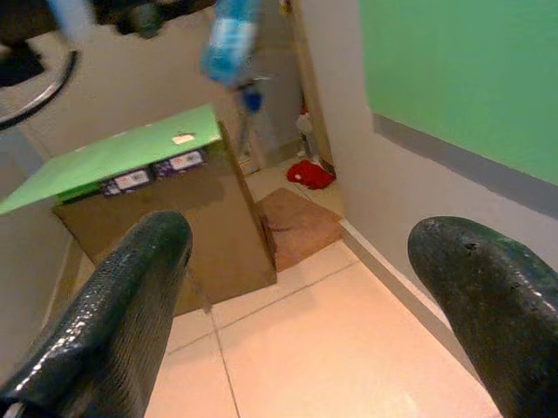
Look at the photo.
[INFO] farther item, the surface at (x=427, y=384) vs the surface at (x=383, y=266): The surface at (x=383, y=266)
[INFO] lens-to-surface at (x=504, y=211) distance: 0.513 m
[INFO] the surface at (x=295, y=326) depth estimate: 1.009 m
